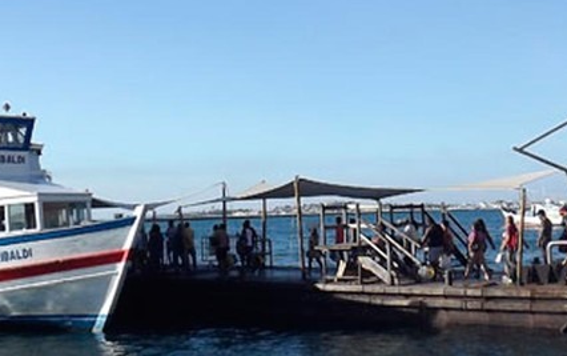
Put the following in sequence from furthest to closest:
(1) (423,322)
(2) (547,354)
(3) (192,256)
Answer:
(3) (192,256), (1) (423,322), (2) (547,354)

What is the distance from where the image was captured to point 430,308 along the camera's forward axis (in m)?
22.1

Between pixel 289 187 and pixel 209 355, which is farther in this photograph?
pixel 289 187

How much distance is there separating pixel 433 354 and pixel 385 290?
12.2 feet

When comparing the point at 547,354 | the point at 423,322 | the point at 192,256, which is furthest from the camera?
the point at 192,256

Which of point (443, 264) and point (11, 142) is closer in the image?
point (443, 264)

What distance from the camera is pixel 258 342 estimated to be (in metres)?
22.8

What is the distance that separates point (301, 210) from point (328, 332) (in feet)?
12.5

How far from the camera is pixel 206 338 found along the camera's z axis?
23.8m

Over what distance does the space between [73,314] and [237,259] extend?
12430 millimetres

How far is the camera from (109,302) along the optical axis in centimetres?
2369

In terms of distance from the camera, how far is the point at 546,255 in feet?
71.3

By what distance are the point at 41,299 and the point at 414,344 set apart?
33.7 feet

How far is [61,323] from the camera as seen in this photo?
24.5 m

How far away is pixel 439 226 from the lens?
2454 cm

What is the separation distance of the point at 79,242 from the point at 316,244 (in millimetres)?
7398

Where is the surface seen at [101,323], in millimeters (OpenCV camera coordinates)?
(-4757, 3819, 23985)

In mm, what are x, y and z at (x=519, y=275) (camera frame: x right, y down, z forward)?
(5815, 2388, 21401)

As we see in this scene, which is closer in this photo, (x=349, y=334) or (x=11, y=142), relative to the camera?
(x=349, y=334)

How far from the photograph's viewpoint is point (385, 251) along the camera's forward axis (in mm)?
24182

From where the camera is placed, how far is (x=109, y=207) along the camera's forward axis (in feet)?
86.4

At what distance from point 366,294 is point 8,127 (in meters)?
14.0

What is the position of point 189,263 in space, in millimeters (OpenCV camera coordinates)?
(-3208, 2939, 31152)
